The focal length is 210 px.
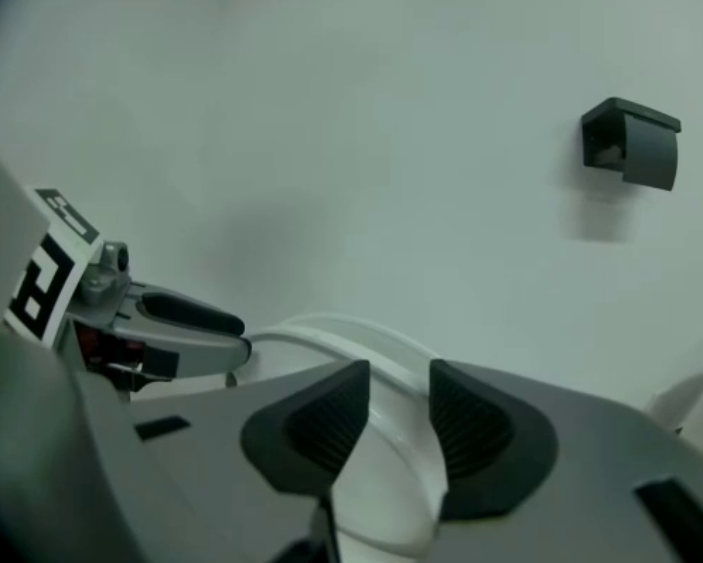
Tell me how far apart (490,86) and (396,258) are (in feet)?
1.247

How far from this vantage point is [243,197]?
21.58 inches

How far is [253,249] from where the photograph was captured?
58.7 cm

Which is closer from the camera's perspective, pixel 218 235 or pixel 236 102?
pixel 236 102

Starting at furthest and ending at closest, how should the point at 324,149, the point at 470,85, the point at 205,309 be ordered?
the point at 324,149, the point at 470,85, the point at 205,309

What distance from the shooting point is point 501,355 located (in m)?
0.389

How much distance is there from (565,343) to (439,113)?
546 mm

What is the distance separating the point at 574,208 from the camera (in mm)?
238

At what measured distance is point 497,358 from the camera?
395mm

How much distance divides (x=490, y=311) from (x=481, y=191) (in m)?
0.239

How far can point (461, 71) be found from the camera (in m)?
0.243

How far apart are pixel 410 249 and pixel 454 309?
153 mm

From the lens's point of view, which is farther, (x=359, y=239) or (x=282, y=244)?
(x=282, y=244)

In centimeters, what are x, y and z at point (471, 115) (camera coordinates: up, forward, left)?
(29.4, 26.8, -20.1)

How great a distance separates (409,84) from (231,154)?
20.06 inches

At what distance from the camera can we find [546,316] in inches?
12.67

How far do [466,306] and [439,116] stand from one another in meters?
0.374

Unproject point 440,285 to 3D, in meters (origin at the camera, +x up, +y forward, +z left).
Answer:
(-0.010, 0.399, -0.175)

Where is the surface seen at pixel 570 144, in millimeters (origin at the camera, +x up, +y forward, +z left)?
(236, 203, -377)

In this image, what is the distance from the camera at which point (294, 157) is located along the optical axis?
1.458 feet

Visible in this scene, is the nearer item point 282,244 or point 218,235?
point 282,244

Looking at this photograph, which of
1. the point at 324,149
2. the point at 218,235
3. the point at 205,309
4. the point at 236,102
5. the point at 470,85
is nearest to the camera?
the point at 205,309

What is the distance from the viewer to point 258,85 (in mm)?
426
